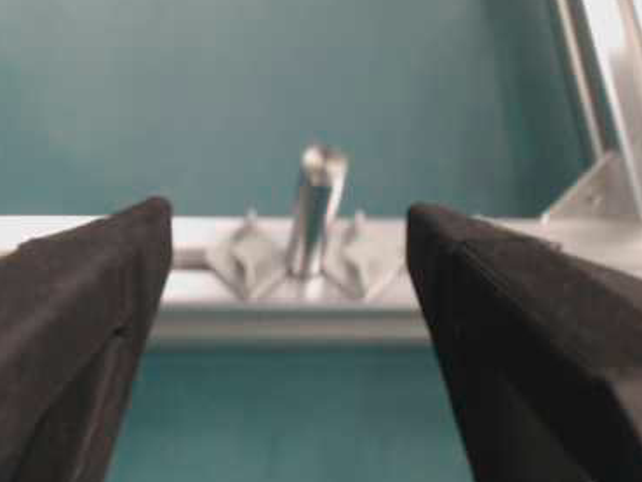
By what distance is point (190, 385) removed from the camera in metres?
0.342

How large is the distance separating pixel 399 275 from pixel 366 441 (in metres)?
0.051

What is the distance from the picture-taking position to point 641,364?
86 mm

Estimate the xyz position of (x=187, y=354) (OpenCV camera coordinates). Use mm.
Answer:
(-42, 35, 347)

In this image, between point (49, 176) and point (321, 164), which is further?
point (49, 176)

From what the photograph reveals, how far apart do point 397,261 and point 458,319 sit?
0.202 m

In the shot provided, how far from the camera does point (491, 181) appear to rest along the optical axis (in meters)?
0.394

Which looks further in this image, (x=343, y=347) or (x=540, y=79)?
(x=540, y=79)

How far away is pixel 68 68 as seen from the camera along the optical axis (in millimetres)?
397

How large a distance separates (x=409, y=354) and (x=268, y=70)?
12.1cm

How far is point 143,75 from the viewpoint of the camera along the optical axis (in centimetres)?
40.0

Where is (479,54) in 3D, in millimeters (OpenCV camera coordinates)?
(60, -71, 424)

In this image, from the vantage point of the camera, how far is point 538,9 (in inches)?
17.33

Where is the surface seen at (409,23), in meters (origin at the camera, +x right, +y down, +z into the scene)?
(0.034, -0.084, 0.428)

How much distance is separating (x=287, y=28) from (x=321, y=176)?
0.145 meters

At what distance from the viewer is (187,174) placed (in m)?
0.380

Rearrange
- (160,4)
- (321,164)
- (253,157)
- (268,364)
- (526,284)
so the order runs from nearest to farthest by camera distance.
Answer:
(526,284) → (321,164) → (268,364) → (253,157) → (160,4)

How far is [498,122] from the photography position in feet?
1.339

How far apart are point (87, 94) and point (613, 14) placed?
19.5 centimetres

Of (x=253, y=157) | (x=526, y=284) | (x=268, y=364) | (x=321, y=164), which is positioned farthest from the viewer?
(x=253, y=157)

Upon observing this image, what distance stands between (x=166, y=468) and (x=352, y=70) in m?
0.166

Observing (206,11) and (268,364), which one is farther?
(206,11)

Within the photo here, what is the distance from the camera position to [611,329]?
0.312ft
